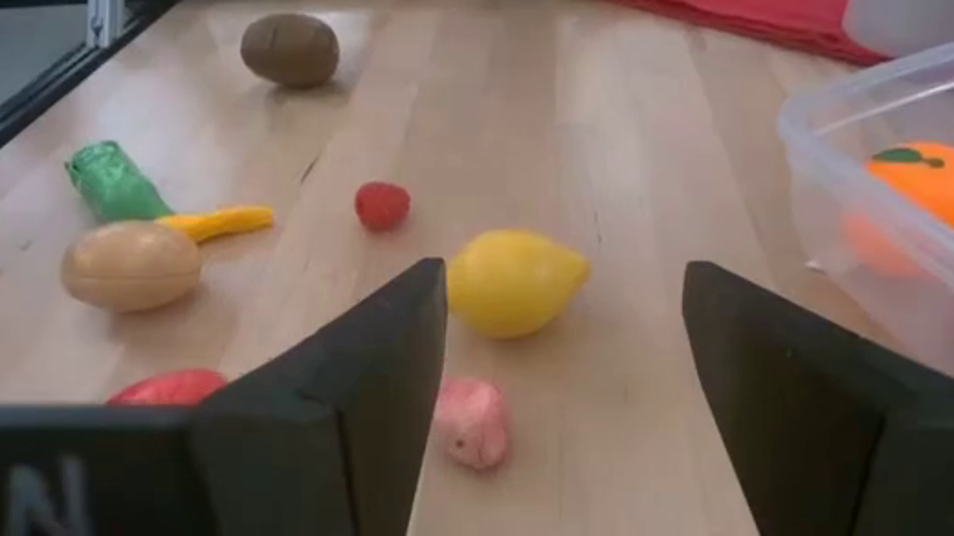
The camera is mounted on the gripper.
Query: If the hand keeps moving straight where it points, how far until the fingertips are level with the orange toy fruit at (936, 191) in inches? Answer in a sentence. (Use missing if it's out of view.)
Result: Looking down the gripper's axis, the fingertips are behind the orange toy fruit at (936, 191) by 4.6 inches.
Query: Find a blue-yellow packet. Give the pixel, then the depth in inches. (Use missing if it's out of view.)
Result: missing
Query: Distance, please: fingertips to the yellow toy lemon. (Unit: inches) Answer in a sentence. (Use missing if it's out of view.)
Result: The separation between the fingertips and the yellow toy lemon measures 4.6 inches.
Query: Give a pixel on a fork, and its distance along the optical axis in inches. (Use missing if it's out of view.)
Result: missing
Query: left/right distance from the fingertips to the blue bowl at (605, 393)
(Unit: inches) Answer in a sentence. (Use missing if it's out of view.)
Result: missing
